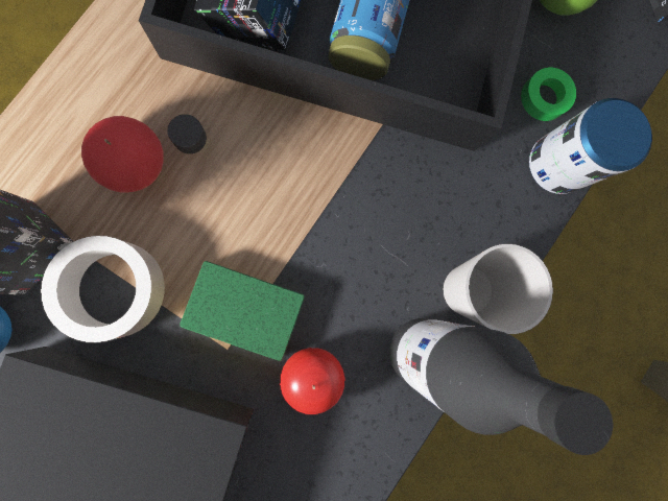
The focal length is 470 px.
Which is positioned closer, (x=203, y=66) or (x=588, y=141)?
(x=588, y=141)

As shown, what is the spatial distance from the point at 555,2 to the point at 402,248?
33.7cm

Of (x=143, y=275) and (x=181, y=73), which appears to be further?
(x=181, y=73)

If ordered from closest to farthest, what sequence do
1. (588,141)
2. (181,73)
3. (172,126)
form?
(588,141), (172,126), (181,73)

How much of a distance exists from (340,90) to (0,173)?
0.38m

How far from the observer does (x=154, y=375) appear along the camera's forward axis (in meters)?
0.51

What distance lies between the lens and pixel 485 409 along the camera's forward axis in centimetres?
30.5

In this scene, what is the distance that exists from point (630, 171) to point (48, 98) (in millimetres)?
1642

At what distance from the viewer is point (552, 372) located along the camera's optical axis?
4.759 feet

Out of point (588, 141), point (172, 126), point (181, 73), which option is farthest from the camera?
point (181, 73)

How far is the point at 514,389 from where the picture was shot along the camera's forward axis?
0.909ft

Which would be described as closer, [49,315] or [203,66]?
[49,315]

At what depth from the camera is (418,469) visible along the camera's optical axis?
1.39 m

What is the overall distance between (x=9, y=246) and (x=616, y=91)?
0.68m

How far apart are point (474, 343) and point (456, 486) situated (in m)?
1.26

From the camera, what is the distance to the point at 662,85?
1575 mm

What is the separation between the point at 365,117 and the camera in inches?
21.44

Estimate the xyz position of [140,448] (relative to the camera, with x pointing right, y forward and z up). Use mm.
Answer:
(-178, 431, -182)

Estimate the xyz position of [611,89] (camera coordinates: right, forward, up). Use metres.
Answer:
(0.342, 0.579, 0.199)

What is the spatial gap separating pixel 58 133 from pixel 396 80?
0.39 m

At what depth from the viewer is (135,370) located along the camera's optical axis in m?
0.50

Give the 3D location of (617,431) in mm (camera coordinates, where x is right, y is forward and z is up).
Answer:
(874, 1448, -559)

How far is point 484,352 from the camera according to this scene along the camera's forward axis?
322mm
